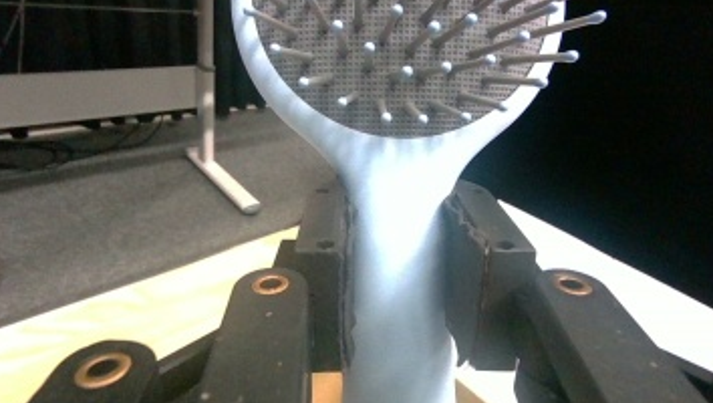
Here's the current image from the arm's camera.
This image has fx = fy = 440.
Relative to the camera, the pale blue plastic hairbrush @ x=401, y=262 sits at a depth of 8.6 cm.
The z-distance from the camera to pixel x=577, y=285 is 6.9 cm.
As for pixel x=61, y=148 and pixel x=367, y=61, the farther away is pixel x=61, y=148.
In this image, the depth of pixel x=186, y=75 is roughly 148.9 cm.
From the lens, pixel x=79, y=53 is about 134.6 cm away.
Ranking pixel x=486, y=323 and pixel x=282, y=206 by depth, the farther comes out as pixel x=282, y=206.
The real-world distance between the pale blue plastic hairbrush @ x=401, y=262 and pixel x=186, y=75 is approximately 158.5 cm.
